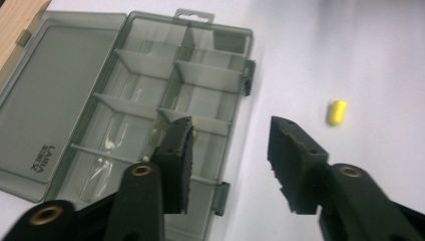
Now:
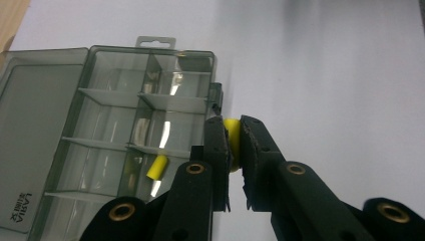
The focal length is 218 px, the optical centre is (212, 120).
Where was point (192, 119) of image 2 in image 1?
[220, 97]
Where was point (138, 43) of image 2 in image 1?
[177, 15]
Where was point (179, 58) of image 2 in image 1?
[215, 35]
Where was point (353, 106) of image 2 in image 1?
[381, 103]
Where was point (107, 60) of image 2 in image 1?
[143, 29]
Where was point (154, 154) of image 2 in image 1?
hidden
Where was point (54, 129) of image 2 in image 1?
[82, 89]
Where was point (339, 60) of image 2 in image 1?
[370, 58]
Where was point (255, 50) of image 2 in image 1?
[287, 39]
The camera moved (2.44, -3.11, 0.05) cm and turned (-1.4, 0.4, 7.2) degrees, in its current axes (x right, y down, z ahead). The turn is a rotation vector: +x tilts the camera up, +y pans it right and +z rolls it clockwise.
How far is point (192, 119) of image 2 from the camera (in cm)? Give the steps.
In image 1: (220, 97)
Lens distortion: small
Without the rotation = (220, 97) rotated by (1.4, -0.4, -7.2) degrees = (215, 91)
Parallax in y = 91 - 119 = -28 px
Pixels from centre = 91 - 120 = -29 px
Depth = (focal length * move down - pixels from centre * move ahead) / parallax = (218 * (-3.11) - (-29) * 0.05) / (-28) = (-677.98 - (-1.45)) / (-28) = -676.53 / (-28) = 24.2 cm
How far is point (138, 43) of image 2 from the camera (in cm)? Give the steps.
In image 1: (177, 15)
Lens distortion: small
Without the rotation = (177, 15) rotated by (1.4, -0.4, -7.2) degrees = (162, 14)
Parallax in y = 14 - 43 = -29 px
Pixels from centre = 14 - 120 = -106 px
Depth = (focal length * move down - pixels from centre * move ahead) / parallax = (218 * (-3.11) - (-106) * 0.05) / (-29) = (-677.98 - (-5.3)) / (-29) = -672.68 / (-29) = 23.2 cm
